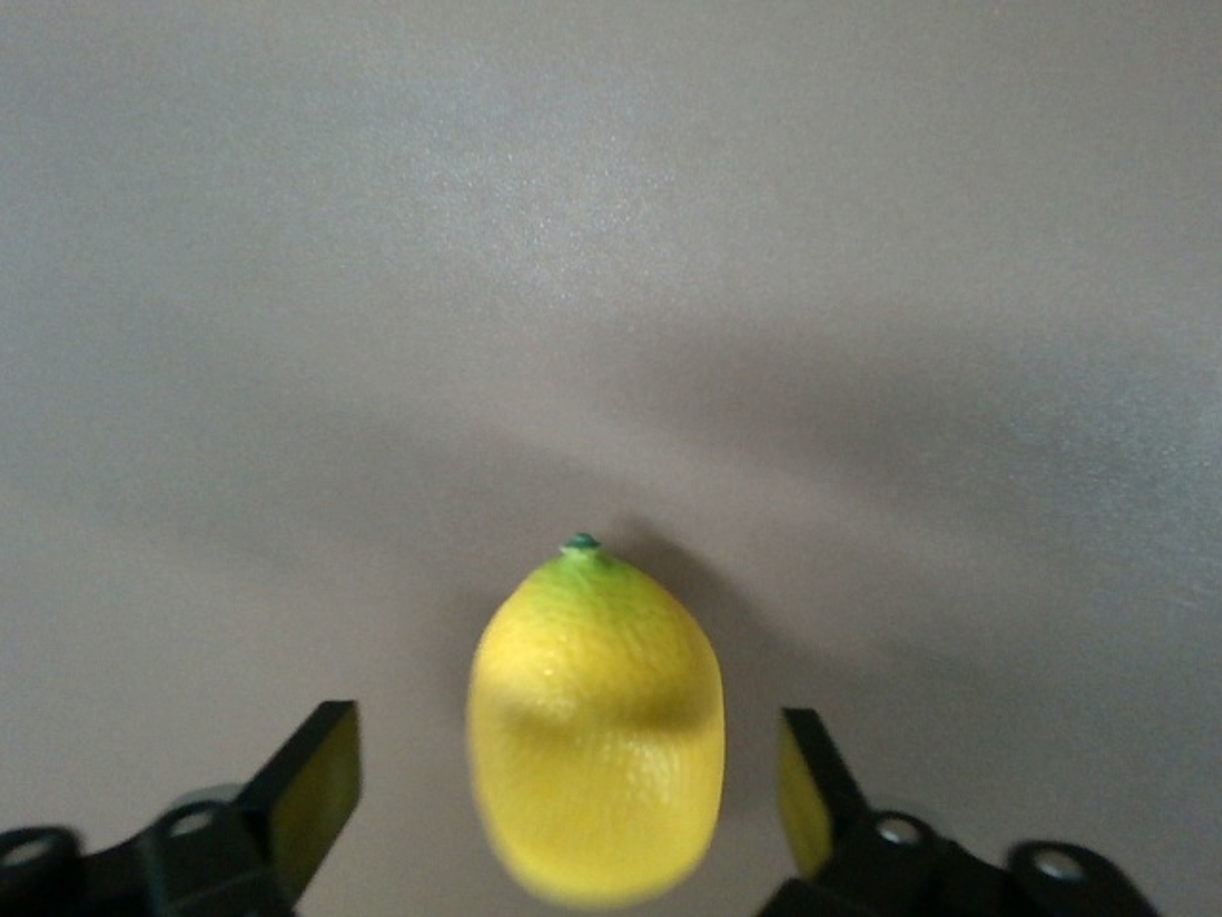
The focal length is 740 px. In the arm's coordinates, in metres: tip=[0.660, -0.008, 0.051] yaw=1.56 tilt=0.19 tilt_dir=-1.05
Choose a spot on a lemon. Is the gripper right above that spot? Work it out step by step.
Lemon: at (596, 726)
Where the gripper would land: (570, 746)
Error right in the image ≈ 0.009 m
Error up in the image ≈ 0.014 m
Image right, in the arm's axes = (cos(yaw), sin(yaw)) = (cos(1.56), sin(1.56)) = (0.011, 1.000)
Image up, in the arm's axes = (-sin(yaw), cos(yaw)) = (-1.000, 0.011)
Move = error right · image right + error up · image up = 0.009 · (0.011, 1.000) + 0.014 · (-1.000, 0.011) = (-0.014, 0.009) m
New position = tip + move = (0.660, -0.008) + (-0.014, 0.009) = (0.646, 0.001) m
Distance to move = √((-0.014)² + 0.009²) = 0.017 m
Lined up (within 0.02 m)? 0.017 < 0.02, so yes
